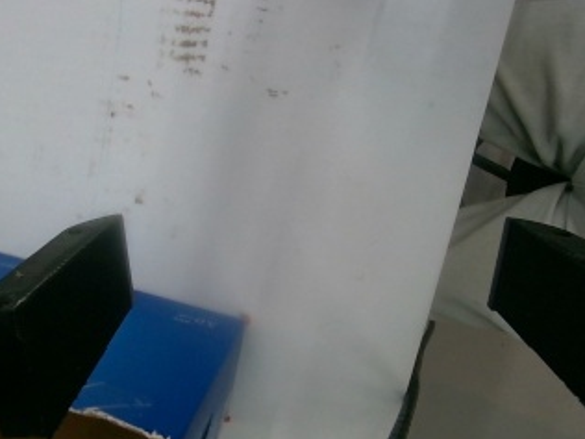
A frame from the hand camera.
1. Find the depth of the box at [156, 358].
Roughly 250 millimetres.
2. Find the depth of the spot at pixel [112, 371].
Roughly 227 millimetres.
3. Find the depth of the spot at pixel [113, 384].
Roughly 216 millimetres.
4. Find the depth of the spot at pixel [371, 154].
Roughly 323 millimetres.
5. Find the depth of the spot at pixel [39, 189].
Roughly 343 millimetres.
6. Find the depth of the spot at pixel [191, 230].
Roughly 338 millimetres.
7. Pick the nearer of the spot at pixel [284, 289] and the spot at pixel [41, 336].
The spot at pixel [41, 336].
